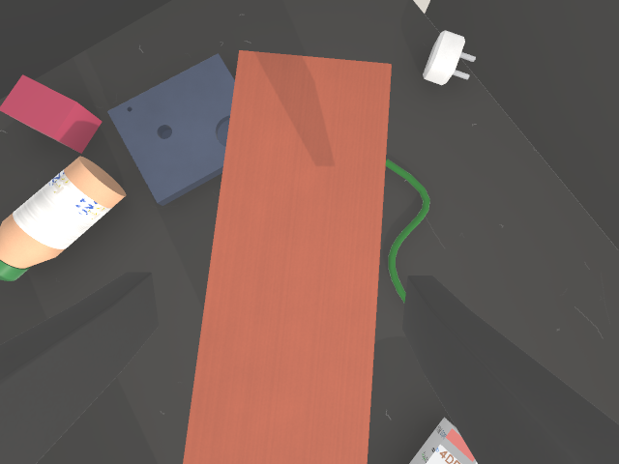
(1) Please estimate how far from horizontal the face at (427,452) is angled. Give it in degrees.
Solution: 81°
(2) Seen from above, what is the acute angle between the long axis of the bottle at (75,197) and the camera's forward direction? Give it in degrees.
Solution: 43°
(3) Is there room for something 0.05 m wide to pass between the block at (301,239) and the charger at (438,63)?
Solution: yes
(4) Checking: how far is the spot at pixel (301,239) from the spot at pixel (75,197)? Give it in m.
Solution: 0.20 m
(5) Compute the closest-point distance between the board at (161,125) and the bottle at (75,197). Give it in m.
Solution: 0.02 m
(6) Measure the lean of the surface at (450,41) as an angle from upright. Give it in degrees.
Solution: 90°
